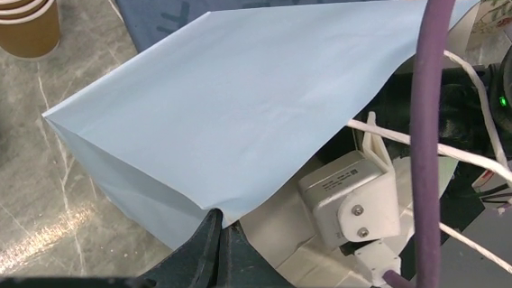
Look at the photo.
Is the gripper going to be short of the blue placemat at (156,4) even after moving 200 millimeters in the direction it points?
yes
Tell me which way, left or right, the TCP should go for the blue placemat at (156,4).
left
